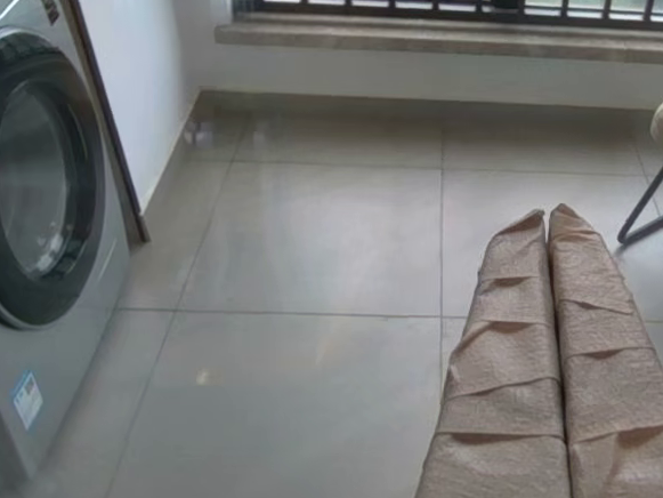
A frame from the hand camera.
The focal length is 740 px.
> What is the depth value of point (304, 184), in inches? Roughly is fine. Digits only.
74
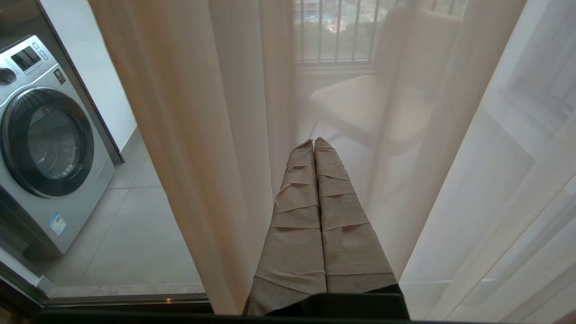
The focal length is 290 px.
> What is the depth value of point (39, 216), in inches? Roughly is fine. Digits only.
45
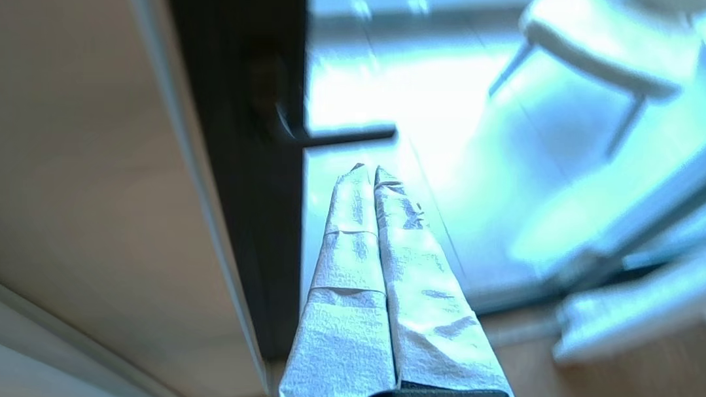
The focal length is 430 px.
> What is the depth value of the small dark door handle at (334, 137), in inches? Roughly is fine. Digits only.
15
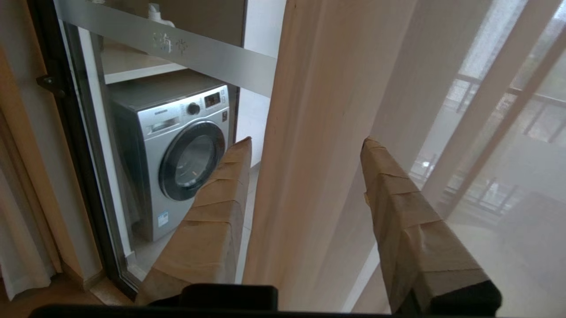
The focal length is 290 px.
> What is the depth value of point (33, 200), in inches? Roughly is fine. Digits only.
44
